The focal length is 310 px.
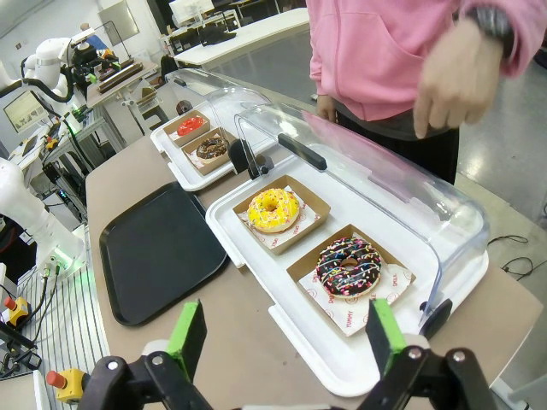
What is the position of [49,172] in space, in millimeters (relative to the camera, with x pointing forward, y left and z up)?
(1908, 1722, 299)

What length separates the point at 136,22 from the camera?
4.052 meters

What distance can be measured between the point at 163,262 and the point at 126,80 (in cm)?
166.6

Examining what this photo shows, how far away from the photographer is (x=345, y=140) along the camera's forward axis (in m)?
0.388

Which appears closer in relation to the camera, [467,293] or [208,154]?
[467,293]

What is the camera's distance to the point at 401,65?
508mm

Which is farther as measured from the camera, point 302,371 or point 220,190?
point 220,190

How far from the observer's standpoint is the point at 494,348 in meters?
0.303

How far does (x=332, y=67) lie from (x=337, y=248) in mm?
416

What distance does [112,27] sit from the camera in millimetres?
3921

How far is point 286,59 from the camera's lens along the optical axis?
127.86 inches

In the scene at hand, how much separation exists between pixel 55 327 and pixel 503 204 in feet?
6.757

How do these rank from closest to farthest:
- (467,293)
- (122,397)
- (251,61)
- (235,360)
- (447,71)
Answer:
(122,397) < (447,71) < (467,293) < (235,360) < (251,61)

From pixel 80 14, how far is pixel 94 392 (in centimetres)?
569.6

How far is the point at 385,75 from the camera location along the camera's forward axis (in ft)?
1.788

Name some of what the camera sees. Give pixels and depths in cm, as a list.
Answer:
- tray [159, 248]: 61.3 cm

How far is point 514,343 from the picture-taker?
29.4cm

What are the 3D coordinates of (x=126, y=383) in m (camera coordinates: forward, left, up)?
(0.087, 0.051, -0.060)
